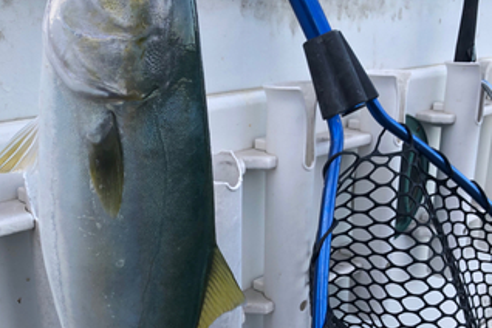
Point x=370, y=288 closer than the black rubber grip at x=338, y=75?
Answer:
No.
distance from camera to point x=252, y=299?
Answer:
91.6 centimetres.
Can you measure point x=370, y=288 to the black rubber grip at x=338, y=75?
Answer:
32.1 centimetres.
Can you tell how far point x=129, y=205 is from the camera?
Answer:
52.7 centimetres.
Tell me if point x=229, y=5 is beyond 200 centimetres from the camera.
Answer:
No.
